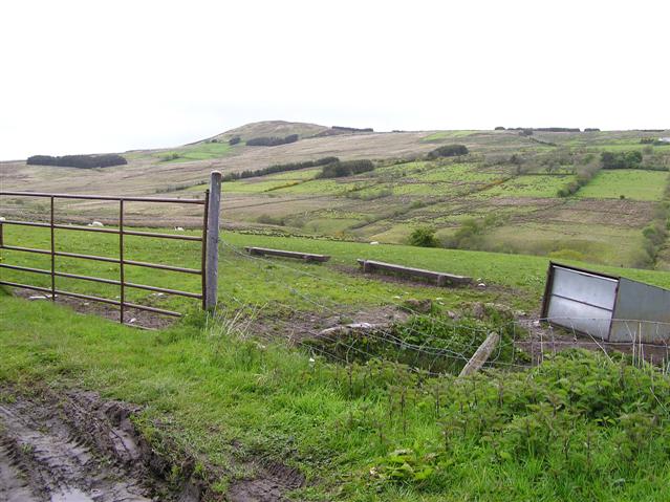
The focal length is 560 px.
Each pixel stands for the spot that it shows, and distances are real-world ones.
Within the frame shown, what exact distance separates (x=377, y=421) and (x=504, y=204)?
40.0 meters

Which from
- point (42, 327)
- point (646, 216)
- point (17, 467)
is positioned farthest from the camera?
point (646, 216)

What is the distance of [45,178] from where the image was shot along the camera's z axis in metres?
78.4

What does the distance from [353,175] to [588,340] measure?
5544 cm

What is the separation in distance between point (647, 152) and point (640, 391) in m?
67.1

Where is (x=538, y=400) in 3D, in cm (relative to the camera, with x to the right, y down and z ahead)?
(164, 121, 454)

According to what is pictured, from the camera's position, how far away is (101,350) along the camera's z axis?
21.8 ft

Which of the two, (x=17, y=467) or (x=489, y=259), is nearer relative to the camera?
(x=17, y=467)

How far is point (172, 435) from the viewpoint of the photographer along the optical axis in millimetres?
4634

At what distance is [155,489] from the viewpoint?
13.7 feet

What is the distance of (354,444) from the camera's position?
4.46 meters

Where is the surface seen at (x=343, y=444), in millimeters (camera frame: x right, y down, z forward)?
(67, 1542, 4473)

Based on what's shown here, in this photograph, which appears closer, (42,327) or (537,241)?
(42,327)

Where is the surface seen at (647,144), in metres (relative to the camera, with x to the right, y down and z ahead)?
(40.05, -13.71, 72.09)

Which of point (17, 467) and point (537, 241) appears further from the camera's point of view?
point (537, 241)

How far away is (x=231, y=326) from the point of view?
7.22 m

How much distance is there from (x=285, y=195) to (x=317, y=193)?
304 centimetres

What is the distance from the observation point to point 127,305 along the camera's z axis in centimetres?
853

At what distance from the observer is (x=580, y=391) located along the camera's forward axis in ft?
15.5

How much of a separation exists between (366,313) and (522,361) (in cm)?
317

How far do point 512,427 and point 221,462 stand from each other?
2.17 m

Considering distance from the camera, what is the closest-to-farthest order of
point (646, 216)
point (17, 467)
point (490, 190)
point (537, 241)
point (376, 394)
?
point (17, 467)
point (376, 394)
point (537, 241)
point (646, 216)
point (490, 190)

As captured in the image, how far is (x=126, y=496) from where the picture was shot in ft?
13.5
